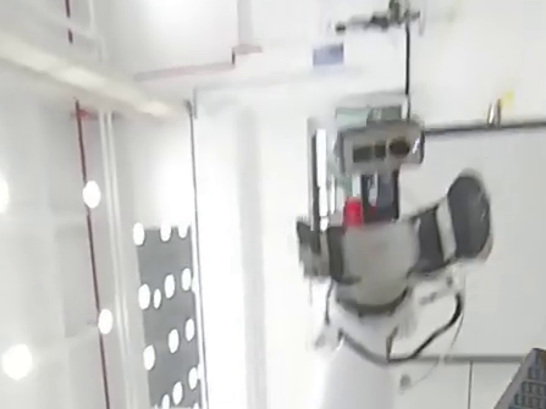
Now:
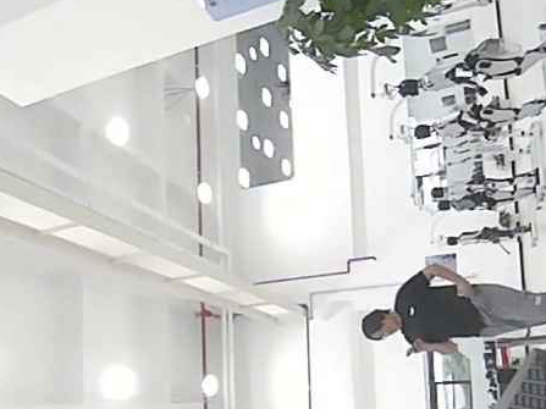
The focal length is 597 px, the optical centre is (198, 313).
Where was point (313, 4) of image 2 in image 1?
out of view
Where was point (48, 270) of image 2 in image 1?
out of view
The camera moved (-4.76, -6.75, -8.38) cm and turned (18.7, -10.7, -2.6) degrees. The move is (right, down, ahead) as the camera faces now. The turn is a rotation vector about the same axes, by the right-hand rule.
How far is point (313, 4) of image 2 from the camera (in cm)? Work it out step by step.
Same point in image 1: out of view, so can't triangulate
Depth by eye ≈ 338.0 cm
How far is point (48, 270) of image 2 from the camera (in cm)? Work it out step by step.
Same point in image 1: out of view, so can't triangulate
Depth by eye ≈ 729.8 cm
